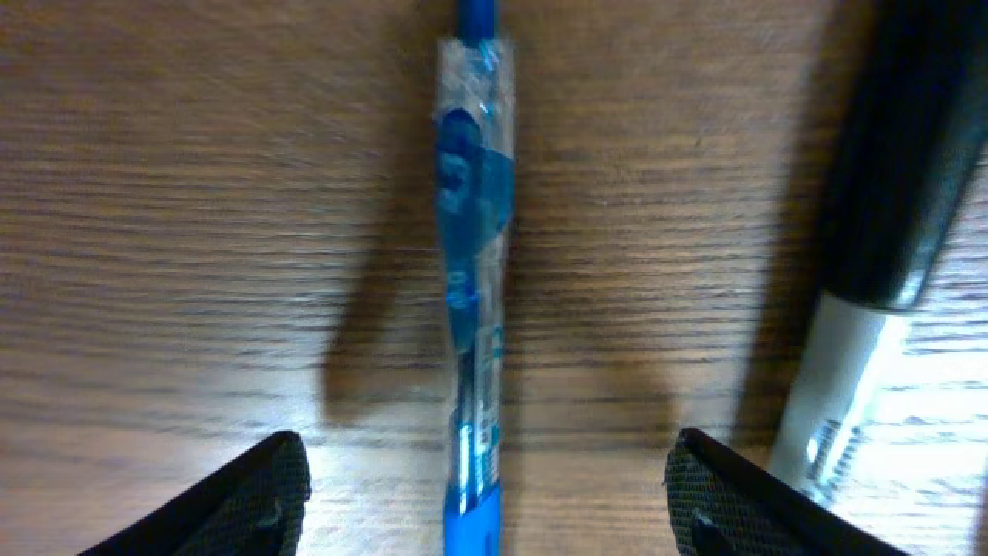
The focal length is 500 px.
Q: How far away is the blue pen seen at (474, 105) from the hand's fingertips?
A: 6.3 cm
Q: How far away is the Sharpie marker seen at (911, 147) from the hand's fingertips?
A: 8.2 cm
